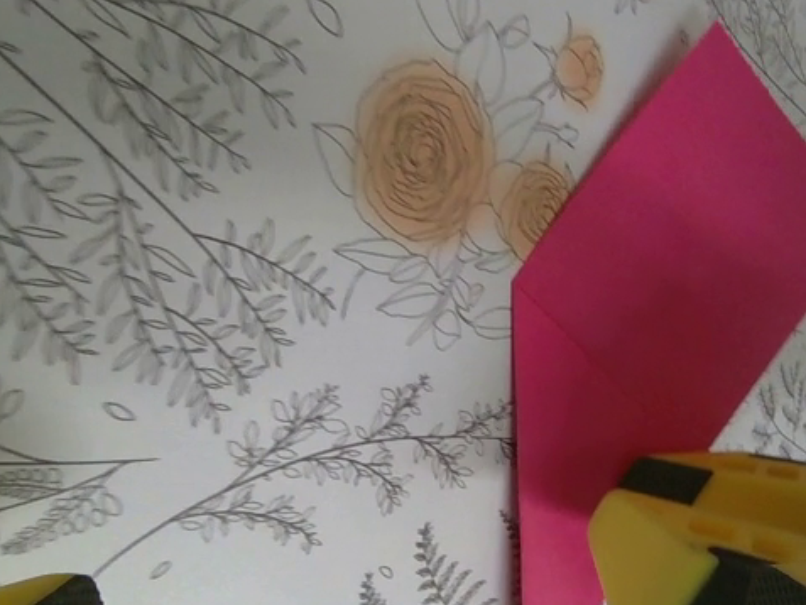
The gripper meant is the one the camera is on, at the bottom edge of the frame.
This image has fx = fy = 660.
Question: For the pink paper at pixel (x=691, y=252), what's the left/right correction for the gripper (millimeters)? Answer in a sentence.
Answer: It comes to 84 mm to the right.

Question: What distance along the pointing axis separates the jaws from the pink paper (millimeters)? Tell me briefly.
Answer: 125 mm or so.

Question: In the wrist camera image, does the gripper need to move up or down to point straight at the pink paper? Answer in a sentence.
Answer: Shift up, then it points at the pink paper.

